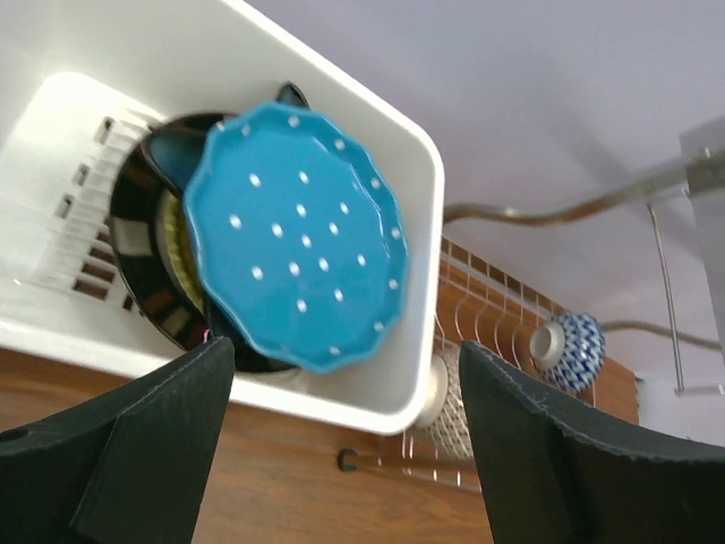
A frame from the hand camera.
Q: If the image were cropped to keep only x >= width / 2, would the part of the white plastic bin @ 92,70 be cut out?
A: Yes.
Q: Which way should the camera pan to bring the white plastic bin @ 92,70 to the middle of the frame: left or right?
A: Left.
